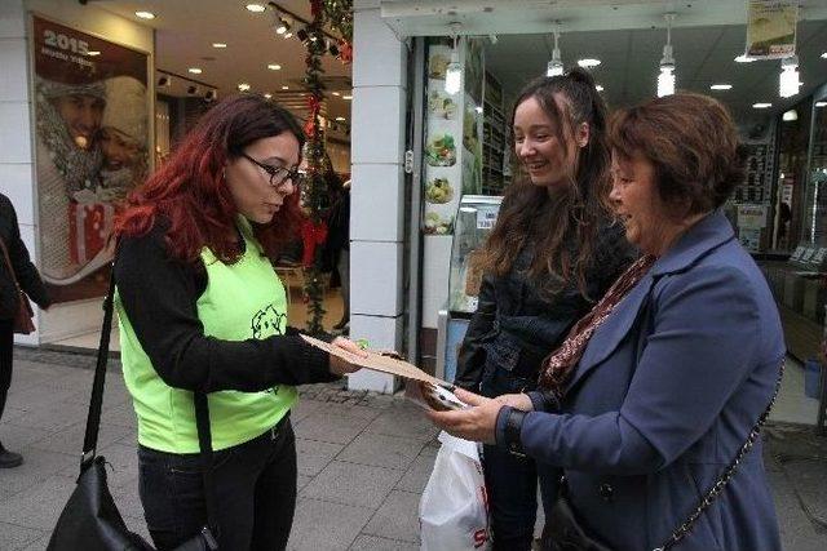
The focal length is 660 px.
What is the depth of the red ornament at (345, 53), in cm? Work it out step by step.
Edge pixels: (345, 41), (345, 63)
Physical size ≈ 19.9 cm
Size in pixels = 63 - 41 = 22 px
Distance from the camera = focal length * physical size / size in pixels = 660 * 19.9 / 22 = 597.0 cm
